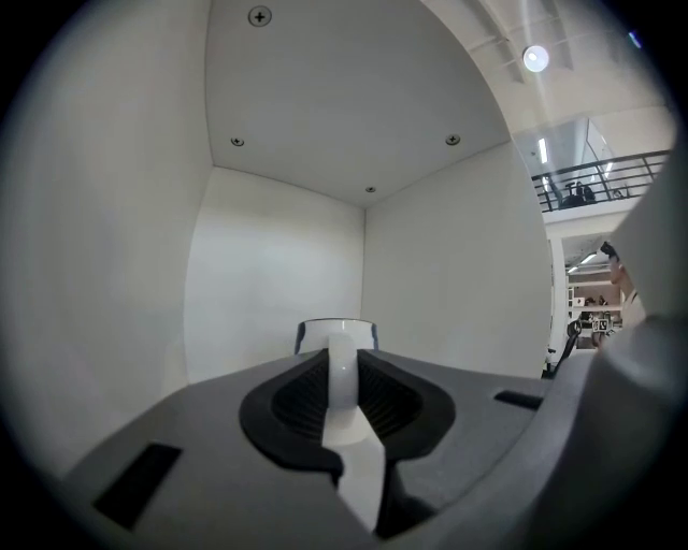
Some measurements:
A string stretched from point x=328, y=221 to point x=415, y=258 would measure 5.7 in.
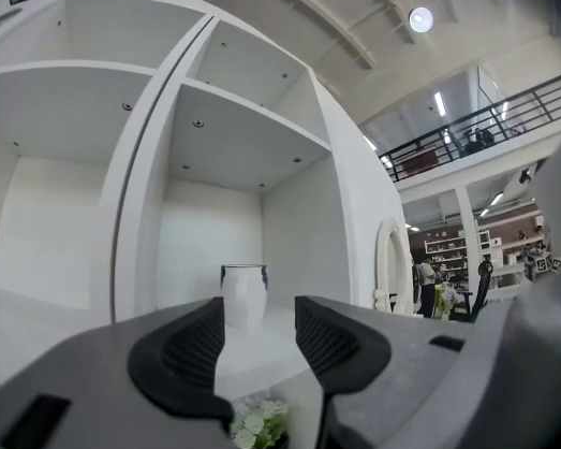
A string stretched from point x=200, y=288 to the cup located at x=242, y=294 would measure 6.3 in.
